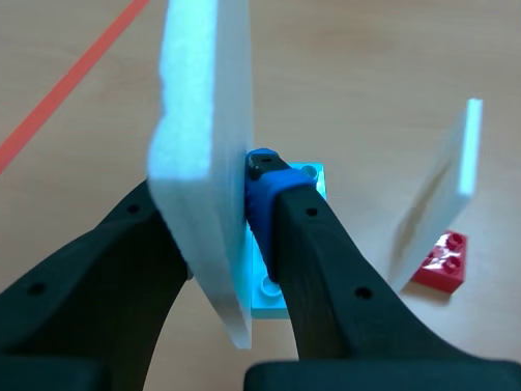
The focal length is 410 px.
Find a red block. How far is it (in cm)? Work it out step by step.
Pixel: (440, 272)
Opposite edges: (432, 287), (466, 237)
Size in pixels = sqrt((466 - 432)^2 + (287 - 237)^2) = 60 px
Physical size: about 3.8 cm
Distance from the camera = focal length * physical size / size in pixels = 410 * 3.8 / 60 = 26.0 cm
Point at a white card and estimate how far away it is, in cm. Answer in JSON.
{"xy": [201, 141], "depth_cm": 5.5}
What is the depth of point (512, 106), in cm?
35.4
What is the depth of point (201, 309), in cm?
24.6
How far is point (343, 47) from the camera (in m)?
0.413
